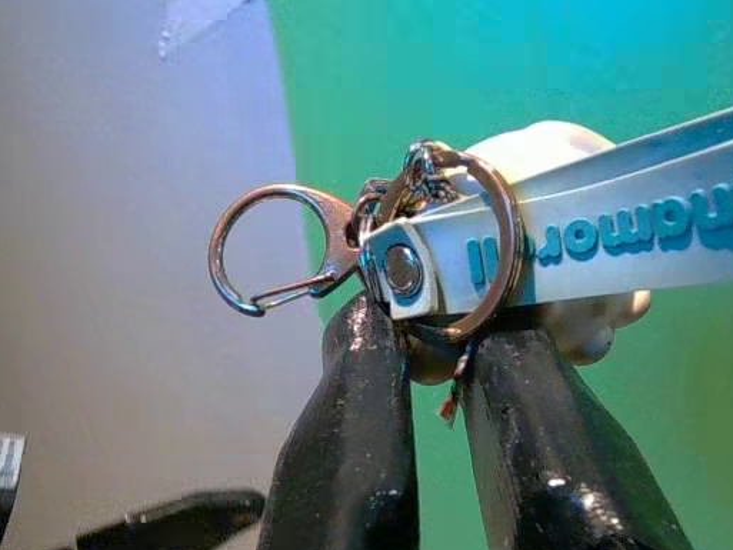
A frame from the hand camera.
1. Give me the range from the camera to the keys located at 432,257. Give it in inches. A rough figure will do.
3
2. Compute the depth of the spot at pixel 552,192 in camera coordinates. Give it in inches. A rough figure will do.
3
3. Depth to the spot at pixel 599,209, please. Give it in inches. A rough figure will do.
3
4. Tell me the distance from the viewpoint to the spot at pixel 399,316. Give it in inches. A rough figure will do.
4
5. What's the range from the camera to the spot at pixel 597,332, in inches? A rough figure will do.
4
